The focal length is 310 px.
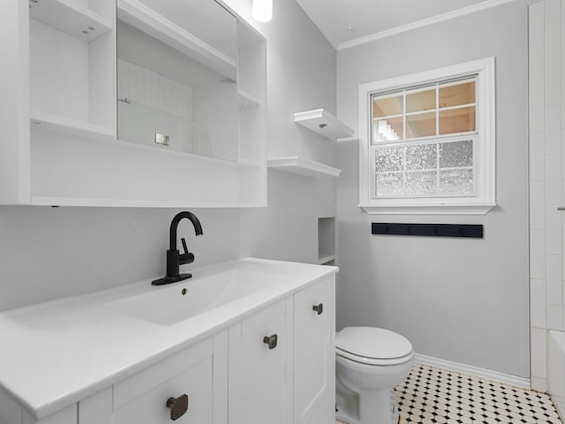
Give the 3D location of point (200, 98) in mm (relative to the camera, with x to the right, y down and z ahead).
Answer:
(-339, -472, 1292)

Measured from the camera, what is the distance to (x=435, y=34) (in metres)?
2.29

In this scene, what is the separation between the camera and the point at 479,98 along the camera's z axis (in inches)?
85.2

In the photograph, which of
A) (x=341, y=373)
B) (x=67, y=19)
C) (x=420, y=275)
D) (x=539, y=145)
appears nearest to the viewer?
(x=67, y=19)

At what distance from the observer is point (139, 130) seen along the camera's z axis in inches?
41.5

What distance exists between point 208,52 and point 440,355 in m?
2.50

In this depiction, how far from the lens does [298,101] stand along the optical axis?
7.01ft

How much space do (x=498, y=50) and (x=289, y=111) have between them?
1.52 metres

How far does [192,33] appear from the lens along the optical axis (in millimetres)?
1266

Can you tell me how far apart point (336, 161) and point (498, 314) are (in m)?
1.65

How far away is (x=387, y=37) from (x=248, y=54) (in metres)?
1.49

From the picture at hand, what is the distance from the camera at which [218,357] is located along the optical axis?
774 mm

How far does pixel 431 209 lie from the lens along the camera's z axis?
229 centimetres

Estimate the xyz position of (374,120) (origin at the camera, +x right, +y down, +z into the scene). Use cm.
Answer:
(79, -78, 261)

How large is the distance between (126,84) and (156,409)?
0.94 metres

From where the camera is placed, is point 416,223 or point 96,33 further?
point 416,223

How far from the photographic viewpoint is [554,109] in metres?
1.90

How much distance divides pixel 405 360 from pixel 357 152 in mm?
1661

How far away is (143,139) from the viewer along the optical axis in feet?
3.50

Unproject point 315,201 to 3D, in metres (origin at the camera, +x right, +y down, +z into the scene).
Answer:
(0.26, -0.08, 2.35)

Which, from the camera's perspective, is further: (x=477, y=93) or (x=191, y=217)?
(x=477, y=93)

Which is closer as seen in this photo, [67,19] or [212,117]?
[67,19]

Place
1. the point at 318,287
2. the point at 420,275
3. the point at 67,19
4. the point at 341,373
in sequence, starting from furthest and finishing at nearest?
the point at 420,275 > the point at 341,373 > the point at 318,287 > the point at 67,19
